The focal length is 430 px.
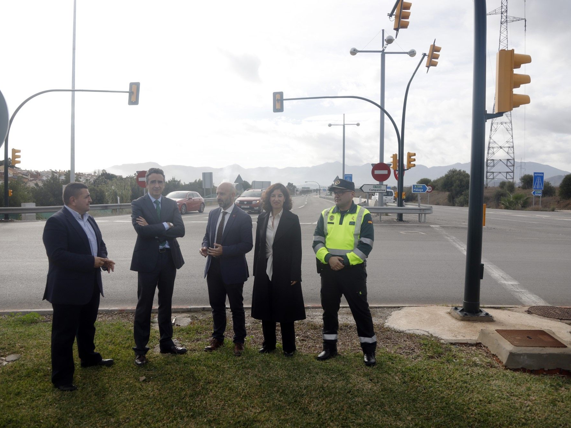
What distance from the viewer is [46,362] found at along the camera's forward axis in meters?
3.92

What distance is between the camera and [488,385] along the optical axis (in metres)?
3.60

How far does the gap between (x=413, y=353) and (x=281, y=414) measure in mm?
1843

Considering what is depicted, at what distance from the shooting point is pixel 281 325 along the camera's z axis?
4.36m

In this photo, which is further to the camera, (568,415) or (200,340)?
(200,340)

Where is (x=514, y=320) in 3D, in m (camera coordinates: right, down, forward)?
(2.93, 1.36, 5.55)

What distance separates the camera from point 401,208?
2000 centimetres

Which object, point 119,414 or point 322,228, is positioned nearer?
point 119,414

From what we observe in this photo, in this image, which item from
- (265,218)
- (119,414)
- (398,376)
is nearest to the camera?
(119,414)

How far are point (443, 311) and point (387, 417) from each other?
3.11 metres

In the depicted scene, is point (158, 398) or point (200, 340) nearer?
point (158, 398)

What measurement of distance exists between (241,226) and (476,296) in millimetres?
3255

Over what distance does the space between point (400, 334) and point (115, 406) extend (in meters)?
3.16

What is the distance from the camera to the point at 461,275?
8549mm

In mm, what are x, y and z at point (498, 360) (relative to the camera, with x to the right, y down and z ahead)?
(2056, 1416, 4190)

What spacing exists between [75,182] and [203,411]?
84.6 inches

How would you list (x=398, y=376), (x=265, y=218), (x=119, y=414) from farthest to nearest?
1. (x=265, y=218)
2. (x=398, y=376)
3. (x=119, y=414)

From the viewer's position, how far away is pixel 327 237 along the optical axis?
176 inches

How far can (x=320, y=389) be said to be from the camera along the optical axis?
139 inches

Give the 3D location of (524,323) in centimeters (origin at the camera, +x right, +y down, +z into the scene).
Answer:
(299, 137, 544)

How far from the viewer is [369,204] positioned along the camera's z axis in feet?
105

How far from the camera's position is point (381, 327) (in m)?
5.21

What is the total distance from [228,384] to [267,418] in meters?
0.63
